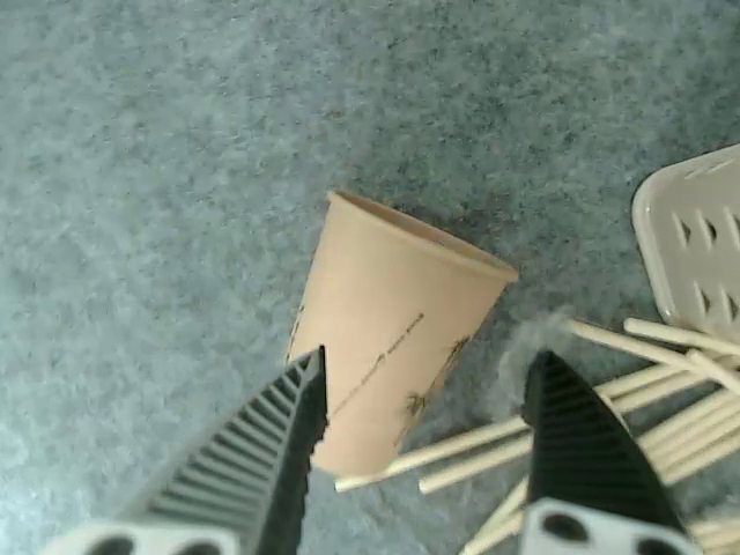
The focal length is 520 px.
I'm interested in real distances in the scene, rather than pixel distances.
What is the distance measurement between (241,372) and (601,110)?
0.637 ft

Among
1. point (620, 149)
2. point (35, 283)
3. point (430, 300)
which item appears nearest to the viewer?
point (430, 300)

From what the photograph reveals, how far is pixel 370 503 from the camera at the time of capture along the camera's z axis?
23.8 centimetres

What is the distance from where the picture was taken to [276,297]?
0.775 ft

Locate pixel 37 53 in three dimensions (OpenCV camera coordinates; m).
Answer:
(-0.152, -0.103, 0.240)

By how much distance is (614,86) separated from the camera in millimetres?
219

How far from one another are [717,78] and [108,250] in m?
0.275

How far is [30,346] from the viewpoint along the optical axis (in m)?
0.248

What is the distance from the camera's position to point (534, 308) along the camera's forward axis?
0.744ft

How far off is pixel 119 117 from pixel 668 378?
26.6 centimetres

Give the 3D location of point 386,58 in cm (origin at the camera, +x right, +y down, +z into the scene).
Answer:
(0.8, -9.5, 22.7)

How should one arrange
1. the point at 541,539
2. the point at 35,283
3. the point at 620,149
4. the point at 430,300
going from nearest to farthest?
the point at 541,539 < the point at 430,300 < the point at 620,149 < the point at 35,283

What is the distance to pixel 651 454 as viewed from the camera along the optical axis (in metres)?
0.222

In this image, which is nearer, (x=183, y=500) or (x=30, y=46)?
(x=183, y=500)

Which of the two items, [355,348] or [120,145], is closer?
[355,348]

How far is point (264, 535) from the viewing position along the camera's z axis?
7.6 cm

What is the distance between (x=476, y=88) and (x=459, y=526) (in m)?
0.193

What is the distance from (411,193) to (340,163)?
3.4cm

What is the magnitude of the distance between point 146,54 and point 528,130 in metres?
0.173

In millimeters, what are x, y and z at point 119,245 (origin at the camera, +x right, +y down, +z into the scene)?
(-114, -15, 241)

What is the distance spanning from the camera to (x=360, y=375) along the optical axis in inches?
6.80

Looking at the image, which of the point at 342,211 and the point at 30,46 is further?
the point at 30,46

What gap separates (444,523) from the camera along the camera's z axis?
0.235 m
